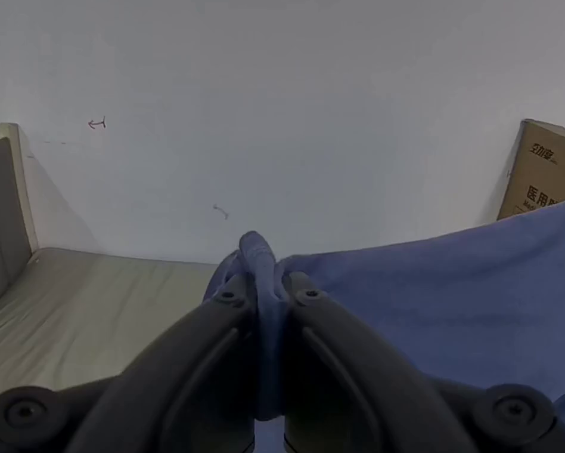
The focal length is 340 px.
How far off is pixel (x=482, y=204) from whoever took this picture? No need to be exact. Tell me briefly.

From the lens, pixel (x=482, y=204) is about 1015 millimeters away.

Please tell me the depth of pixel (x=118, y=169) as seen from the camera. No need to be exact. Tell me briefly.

Pixel (x=118, y=169) lies at roughly 816 millimeters from the camera.

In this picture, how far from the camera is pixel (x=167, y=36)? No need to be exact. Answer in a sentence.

From the look of it, pixel (x=167, y=36) is 661 millimeters from the camera.

